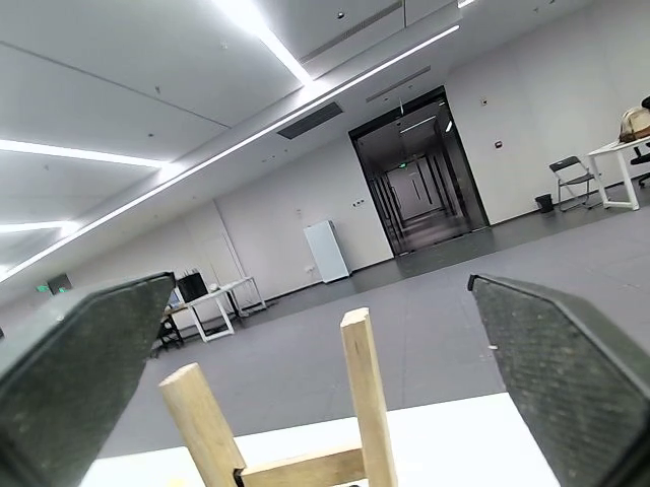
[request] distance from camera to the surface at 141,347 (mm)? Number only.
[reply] 79
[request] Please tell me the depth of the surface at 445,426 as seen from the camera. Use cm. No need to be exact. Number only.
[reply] 37
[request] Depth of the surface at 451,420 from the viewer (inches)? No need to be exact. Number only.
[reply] 15
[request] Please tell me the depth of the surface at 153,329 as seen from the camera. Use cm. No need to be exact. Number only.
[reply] 9
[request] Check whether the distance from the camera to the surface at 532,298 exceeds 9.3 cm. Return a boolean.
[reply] False
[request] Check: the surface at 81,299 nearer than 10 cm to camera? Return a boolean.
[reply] True
